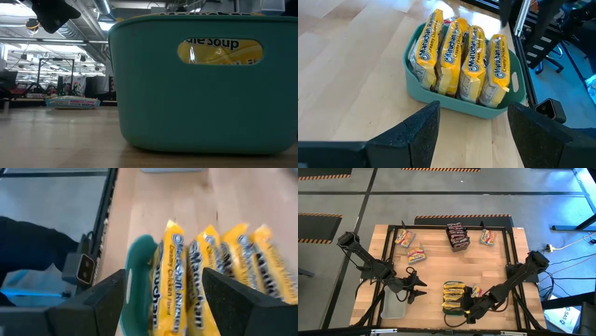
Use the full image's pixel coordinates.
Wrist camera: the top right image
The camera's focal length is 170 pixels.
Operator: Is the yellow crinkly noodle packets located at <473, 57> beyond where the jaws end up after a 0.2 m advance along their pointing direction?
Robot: nope
